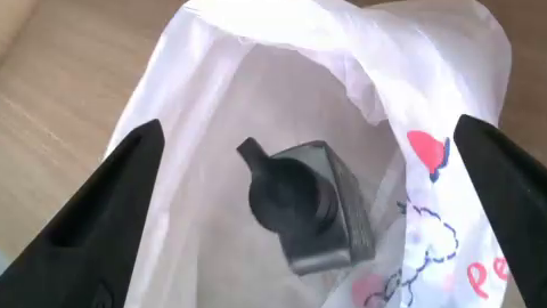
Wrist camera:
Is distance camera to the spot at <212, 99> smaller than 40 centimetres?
yes
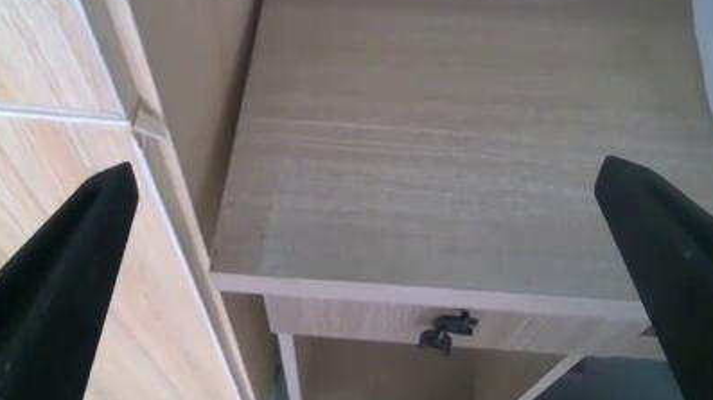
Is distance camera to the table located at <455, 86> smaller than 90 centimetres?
yes
